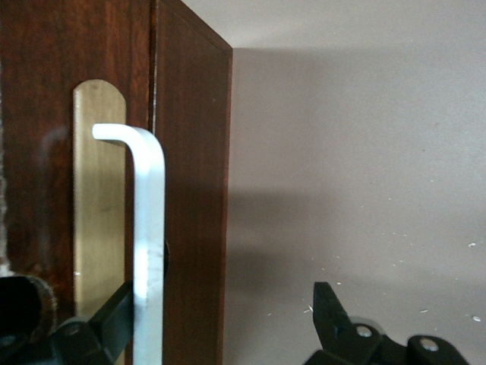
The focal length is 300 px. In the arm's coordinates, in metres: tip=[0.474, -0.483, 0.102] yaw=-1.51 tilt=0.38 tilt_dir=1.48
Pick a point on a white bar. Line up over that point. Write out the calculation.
White bar: pixel (149, 252)
Where the gripper would land: (280, 249)
Offset right in the picture: about -0.017 m
Offset up in the picture: about 0.034 m
Picture right, in the arm's axes = (cos(yaw), sin(yaw)) = (cos(-1.51), sin(-1.51)) = (0.061, -0.998)
Picture up, in the arm's axes = (-sin(yaw), cos(yaw)) = (0.998, 0.061)
Move = offset right * picture right + offset up * picture up = -0.017 * (0.061, -0.998) + 0.034 * (0.998, 0.061) = (0.033, 0.019) m
Target = tip + move = (0.474, -0.483) + (0.033, 0.019) = (0.507, -0.464) m
Distance to move = sqrt(0.033^2 + 0.019^2) = 0.038 m
Lined up before the move (within 0.02 m)? 0.038 >= 0.02, so no
